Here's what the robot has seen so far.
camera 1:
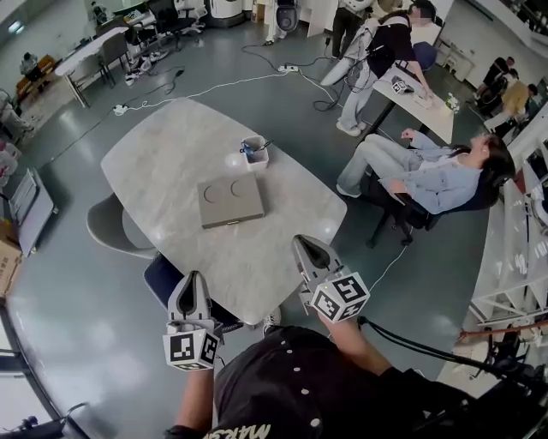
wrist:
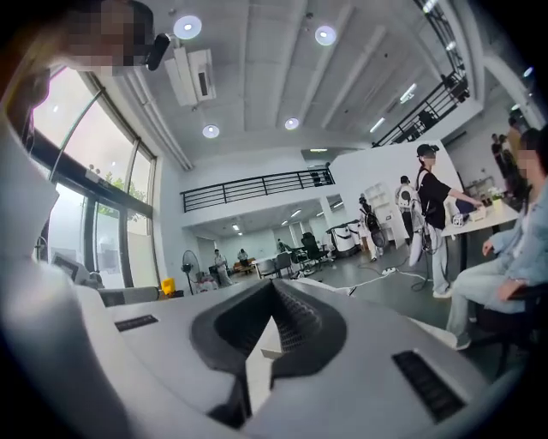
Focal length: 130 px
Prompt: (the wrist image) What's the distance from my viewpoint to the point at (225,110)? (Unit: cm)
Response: 360 centimeters

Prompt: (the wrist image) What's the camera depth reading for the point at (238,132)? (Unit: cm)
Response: 474 centimeters

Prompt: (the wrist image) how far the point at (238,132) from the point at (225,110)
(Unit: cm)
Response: 118 centimeters

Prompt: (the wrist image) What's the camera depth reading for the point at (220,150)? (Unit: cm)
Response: 459 centimeters

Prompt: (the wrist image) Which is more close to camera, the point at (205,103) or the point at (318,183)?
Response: the point at (205,103)

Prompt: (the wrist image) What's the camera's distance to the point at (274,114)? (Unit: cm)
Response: 443 centimeters

